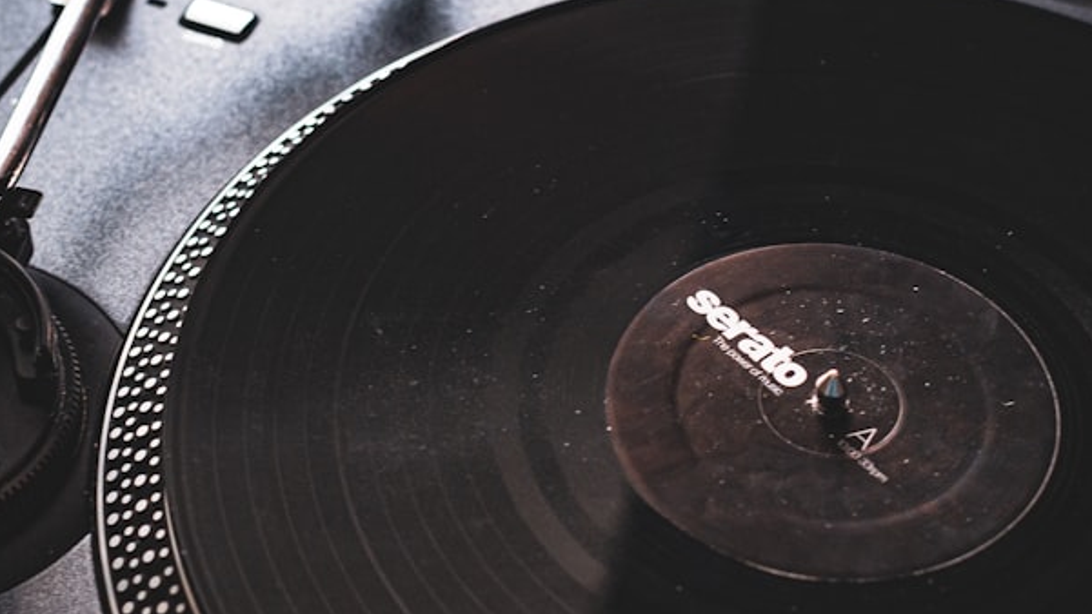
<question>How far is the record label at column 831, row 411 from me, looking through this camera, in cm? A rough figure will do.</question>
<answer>64</answer>
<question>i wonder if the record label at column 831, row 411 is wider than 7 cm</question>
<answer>Yes</answer>
